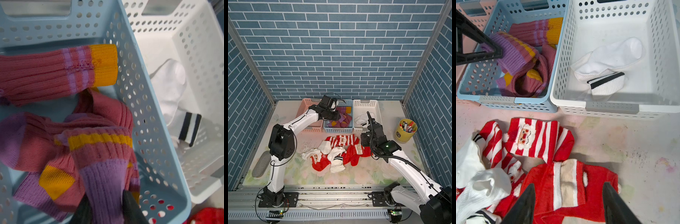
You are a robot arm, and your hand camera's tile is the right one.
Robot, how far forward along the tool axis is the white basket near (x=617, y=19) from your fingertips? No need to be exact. 0.37 meters
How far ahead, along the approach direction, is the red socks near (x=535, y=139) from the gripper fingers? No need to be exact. 0.17 meters
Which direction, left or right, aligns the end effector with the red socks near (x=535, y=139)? left
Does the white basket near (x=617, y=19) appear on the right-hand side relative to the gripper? yes
